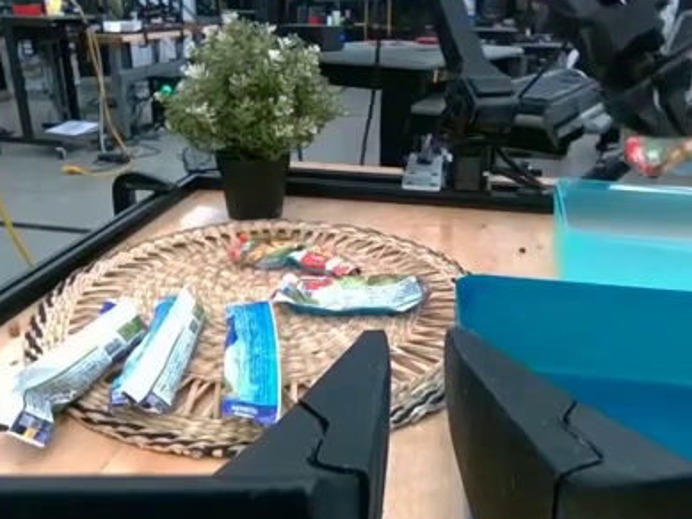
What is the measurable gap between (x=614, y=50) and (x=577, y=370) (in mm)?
275

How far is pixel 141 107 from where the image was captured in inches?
178.58

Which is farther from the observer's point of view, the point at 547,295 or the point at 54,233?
the point at 54,233

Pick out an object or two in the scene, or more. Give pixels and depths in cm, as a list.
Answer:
- wicker mat [198, 375]: 38.9 cm

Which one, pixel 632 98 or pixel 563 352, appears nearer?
pixel 563 352

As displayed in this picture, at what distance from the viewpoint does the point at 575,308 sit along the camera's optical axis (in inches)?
14.95

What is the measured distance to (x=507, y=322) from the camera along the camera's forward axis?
1.273 ft

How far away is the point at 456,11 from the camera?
28.20 inches

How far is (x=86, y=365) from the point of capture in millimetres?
369

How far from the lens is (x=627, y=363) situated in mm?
389

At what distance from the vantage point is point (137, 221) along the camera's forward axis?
660 mm

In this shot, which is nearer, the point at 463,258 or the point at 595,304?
the point at 595,304

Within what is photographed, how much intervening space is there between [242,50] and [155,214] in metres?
0.226

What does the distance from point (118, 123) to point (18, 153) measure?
71.9cm

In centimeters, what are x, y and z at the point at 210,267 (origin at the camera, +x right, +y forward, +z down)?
(-12.8, 55.0, 0.7)

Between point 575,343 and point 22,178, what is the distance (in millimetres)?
3911

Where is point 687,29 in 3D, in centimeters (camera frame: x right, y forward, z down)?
(29.4, 48.0, -19.8)

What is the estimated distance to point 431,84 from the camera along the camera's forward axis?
1.096m
